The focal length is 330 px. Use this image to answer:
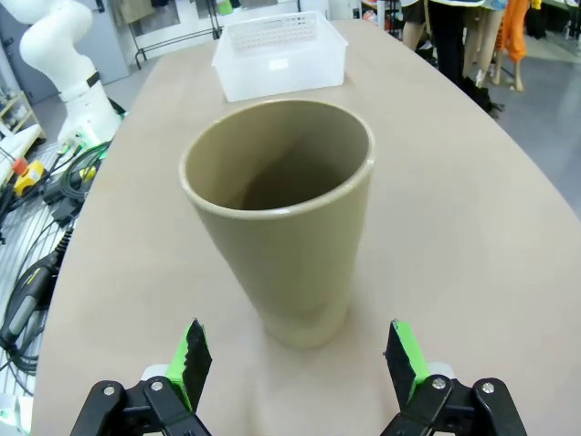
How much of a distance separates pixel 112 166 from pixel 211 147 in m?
0.360

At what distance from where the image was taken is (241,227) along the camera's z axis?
12.4 cm

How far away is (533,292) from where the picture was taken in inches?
9.16

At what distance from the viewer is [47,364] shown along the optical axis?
239 mm

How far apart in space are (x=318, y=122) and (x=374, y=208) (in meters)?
0.165

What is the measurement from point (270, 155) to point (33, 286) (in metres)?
0.505

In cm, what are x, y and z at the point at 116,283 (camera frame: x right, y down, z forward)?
(-17.5, 6.5, 29.8)

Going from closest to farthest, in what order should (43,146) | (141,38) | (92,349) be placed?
(92,349), (43,146), (141,38)

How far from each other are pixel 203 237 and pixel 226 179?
0.157m

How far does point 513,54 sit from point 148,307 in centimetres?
284.0

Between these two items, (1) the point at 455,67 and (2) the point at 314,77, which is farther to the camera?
(1) the point at 455,67

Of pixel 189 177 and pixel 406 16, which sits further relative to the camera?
pixel 406 16

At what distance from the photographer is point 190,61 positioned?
0.714 meters

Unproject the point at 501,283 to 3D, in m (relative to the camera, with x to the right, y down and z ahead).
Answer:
(0.184, 0.056, 0.244)

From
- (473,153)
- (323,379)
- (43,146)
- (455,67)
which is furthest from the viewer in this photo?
(43,146)

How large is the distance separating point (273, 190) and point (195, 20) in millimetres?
4028

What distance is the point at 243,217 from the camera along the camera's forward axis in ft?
0.392

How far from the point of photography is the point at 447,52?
1.585m

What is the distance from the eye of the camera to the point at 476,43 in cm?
172.9

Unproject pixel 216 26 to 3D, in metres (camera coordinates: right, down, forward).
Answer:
(-0.860, -2.244, 3.397)

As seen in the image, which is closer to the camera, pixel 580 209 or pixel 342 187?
pixel 342 187

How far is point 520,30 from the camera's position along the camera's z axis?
178.4 centimetres

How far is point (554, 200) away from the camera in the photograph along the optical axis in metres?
0.298
